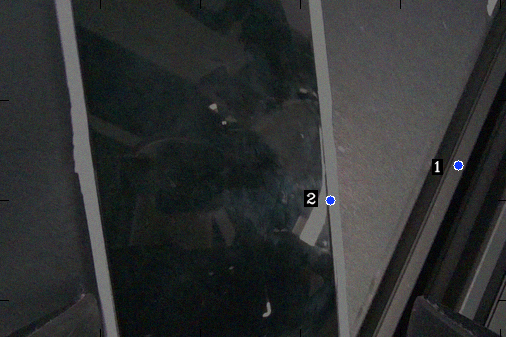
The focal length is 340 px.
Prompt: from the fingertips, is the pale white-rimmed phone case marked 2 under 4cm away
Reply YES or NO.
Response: NO

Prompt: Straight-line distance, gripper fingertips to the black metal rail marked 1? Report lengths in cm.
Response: 11cm

